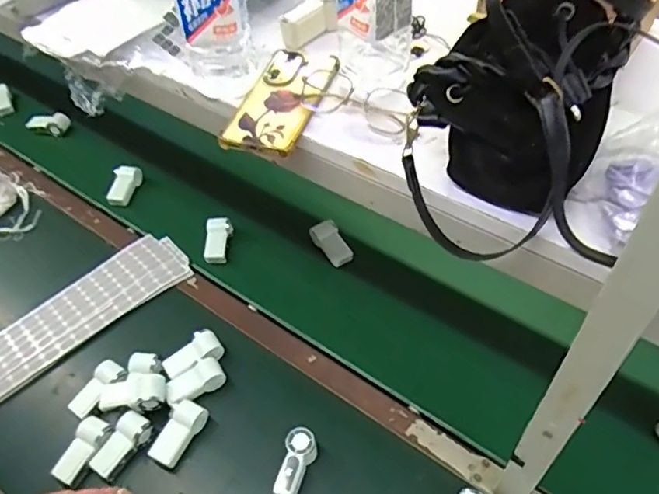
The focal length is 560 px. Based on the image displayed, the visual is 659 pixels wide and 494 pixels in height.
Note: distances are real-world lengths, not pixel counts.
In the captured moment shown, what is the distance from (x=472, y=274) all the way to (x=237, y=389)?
1.550 feet

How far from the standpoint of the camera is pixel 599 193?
492mm

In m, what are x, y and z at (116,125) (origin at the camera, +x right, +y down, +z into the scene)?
(-0.511, -0.292, 1.351)

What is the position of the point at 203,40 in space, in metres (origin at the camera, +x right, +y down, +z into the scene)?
(-0.128, -0.211, 0.574)

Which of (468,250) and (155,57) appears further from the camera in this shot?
(155,57)

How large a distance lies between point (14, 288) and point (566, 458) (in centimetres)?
111.2

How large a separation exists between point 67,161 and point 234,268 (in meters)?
0.598

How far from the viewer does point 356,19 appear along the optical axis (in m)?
0.548

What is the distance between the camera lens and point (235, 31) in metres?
0.570

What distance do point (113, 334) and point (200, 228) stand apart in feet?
0.901

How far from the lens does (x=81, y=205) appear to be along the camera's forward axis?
50.11 inches

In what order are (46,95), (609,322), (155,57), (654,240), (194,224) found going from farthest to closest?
1. (46,95)
2. (194,224)
3. (155,57)
4. (609,322)
5. (654,240)

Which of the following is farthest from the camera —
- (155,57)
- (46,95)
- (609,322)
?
(46,95)

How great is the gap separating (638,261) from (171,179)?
108.4 centimetres

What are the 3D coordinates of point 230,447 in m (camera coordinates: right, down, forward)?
(-0.149, 0.303, 0.847)

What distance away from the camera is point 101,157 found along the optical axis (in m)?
1.326

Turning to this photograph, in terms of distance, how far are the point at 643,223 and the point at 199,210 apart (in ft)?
3.230

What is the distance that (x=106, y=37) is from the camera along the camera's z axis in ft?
2.719

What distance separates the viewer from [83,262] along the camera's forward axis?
3.877 feet

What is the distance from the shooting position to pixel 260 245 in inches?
44.34

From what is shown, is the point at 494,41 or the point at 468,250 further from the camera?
the point at 468,250

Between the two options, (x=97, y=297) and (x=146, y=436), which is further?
(x=97, y=297)

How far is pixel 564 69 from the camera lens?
1.410 ft
